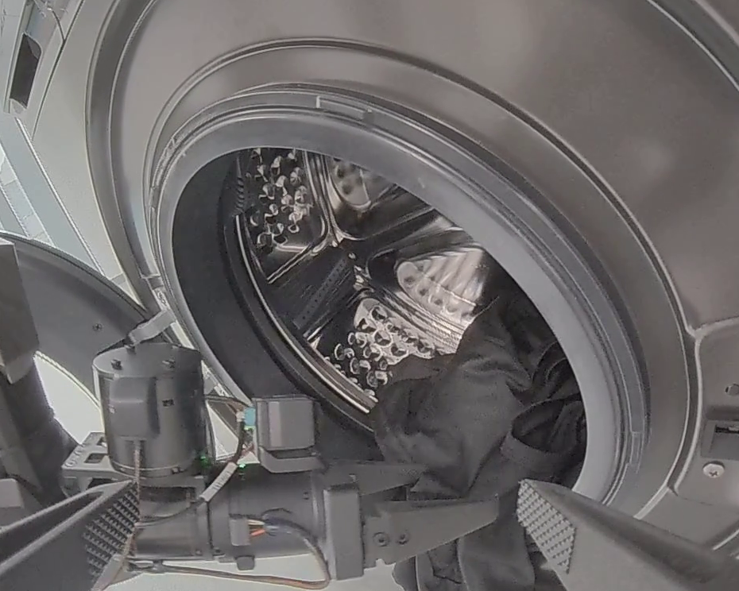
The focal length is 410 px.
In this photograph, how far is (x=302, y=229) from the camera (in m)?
0.555

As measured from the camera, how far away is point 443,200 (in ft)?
0.420

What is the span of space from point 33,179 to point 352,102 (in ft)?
8.585

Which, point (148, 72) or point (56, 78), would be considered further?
point (56, 78)

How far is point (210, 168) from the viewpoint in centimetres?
21.0

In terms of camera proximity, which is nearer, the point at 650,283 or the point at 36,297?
the point at 650,283

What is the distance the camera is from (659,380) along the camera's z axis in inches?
4.89

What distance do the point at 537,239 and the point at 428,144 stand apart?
4.4 cm

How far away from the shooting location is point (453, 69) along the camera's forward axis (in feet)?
0.348

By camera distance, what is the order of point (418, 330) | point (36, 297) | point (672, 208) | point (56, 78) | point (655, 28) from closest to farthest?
point (655, 28) → point (672, 208) → point (56, 78) → point (36, 297) → point (418, 330)

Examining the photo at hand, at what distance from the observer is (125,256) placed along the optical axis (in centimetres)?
32.3

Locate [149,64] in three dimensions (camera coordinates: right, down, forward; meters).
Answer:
(-0.106, -0.114, 0.168)

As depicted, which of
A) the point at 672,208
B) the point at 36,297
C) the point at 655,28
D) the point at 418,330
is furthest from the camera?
the point at 418,330

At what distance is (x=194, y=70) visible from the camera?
6.20 inches

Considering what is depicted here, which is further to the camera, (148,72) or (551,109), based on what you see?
(148,72)

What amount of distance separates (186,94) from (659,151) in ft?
0.618

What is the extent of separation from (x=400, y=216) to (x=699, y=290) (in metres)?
0.432

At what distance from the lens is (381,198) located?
52.2 cm

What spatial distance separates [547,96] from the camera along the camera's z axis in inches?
3.81

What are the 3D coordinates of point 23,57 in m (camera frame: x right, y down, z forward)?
(-0.253, -0.176, 0.213)

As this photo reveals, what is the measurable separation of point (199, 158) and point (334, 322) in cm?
37.5

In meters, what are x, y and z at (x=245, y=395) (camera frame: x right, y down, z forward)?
(-0.108, 0.089, 0.349)

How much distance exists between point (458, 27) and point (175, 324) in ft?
1.097
